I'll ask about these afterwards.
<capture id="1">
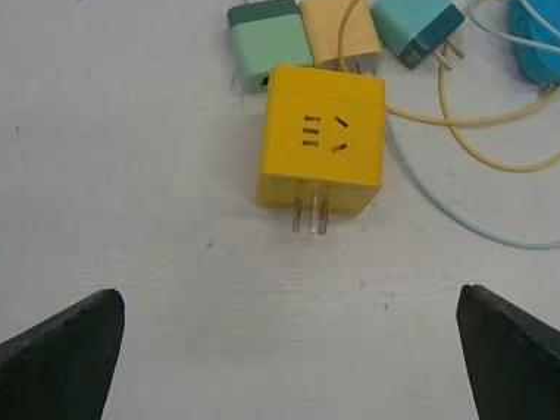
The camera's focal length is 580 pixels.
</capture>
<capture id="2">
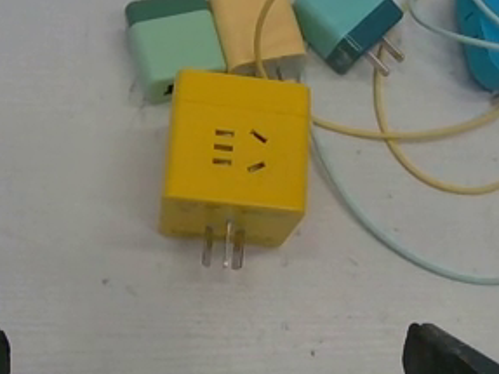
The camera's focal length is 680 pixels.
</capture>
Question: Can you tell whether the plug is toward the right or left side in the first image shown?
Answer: Right

